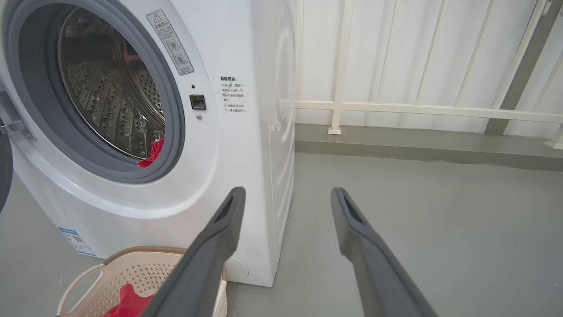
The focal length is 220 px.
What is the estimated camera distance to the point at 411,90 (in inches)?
44.41

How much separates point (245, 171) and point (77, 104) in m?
0.452

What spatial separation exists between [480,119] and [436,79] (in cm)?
41.4

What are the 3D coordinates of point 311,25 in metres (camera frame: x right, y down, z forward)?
(0.157, -0.751, 1.061)

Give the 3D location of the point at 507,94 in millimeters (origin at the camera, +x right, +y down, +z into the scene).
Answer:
(1151, -413, 1031)

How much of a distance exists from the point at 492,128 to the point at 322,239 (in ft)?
4.263

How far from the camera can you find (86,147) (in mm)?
460

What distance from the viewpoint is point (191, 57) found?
0.966 ft

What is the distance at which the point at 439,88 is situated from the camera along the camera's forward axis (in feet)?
3.571

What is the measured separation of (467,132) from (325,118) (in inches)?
33.09

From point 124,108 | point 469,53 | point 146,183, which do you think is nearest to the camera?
point 146,183

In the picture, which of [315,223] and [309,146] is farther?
[309,146]

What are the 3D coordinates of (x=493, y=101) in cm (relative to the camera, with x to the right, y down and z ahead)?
(112.7, -39.2, 108.8)

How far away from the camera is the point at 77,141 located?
0.452 meters

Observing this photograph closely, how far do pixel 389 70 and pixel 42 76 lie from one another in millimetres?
1297

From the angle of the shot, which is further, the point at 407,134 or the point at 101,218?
the point at 407,134

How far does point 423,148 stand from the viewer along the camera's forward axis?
1077 millimetres

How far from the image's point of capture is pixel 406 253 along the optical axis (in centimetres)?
64.5

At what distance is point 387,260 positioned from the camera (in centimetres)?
6.8

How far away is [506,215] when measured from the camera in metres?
0.759

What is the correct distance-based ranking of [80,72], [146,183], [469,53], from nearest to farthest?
1. [146,183]
2. [80,72]
3. [469,53]

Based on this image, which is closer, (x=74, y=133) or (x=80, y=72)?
(x=74, y=133)

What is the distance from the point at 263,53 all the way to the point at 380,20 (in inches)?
41.17
